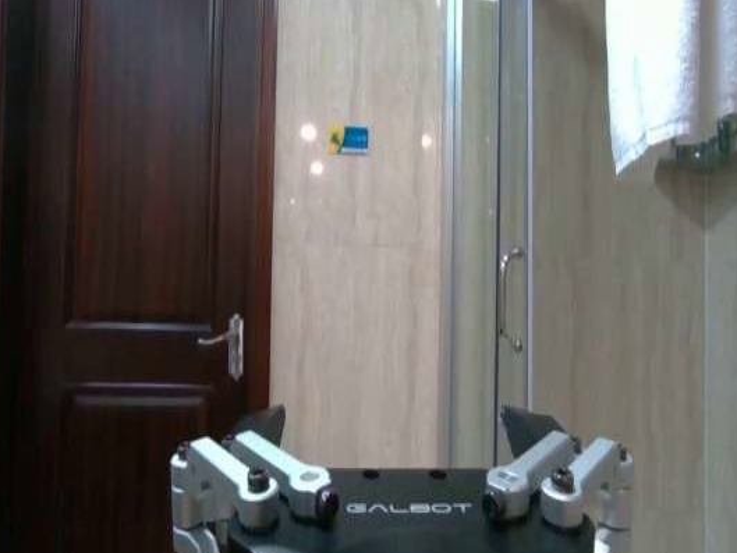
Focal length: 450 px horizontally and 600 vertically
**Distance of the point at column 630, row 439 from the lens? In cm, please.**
133.0 cm

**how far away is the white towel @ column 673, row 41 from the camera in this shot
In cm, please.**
58.9 cm

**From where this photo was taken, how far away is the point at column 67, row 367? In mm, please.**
1304 mm

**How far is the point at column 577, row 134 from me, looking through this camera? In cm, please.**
139.0 cm

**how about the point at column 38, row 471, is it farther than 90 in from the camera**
no

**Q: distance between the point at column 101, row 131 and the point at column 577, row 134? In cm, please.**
143.6 cm

